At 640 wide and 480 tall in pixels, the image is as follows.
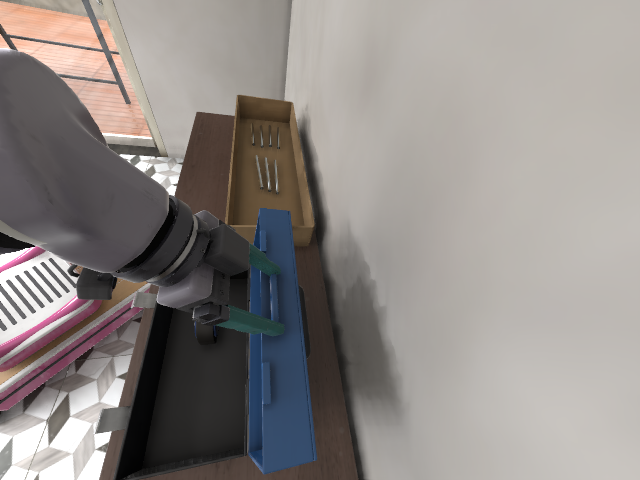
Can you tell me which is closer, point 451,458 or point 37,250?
point 451,458

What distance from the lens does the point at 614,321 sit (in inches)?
5.10

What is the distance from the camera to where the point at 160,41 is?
4.417 feet

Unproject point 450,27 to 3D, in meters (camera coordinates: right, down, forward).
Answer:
(0.129, -0.211, 0.238)

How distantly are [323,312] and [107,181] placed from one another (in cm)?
53.6

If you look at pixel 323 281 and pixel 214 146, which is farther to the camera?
pixel 214 146

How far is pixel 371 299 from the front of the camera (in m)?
0.408

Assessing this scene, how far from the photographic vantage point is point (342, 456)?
1.477 feet

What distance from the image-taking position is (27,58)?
0.108 m

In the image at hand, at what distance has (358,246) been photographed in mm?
460

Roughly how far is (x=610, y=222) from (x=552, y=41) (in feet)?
0.401

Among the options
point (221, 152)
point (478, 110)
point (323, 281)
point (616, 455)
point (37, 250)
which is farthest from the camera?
point (37, 250)

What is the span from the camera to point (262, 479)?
411mm

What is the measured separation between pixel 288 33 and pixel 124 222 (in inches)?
68.59

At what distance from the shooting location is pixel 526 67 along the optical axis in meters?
0.171

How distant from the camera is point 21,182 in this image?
0.309ft

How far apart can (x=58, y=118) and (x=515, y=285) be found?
0.976ft

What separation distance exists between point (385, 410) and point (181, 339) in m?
0.419

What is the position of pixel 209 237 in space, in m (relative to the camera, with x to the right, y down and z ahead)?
(-0.092, -0.002, 0.200)

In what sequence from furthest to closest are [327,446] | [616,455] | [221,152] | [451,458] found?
[221,152], [327,446], [451,458], [616,455]

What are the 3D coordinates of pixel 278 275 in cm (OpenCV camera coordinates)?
(-6.1, 5.2, 35.0)

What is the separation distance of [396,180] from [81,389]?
1505mm

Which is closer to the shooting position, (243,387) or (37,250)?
(243,387)
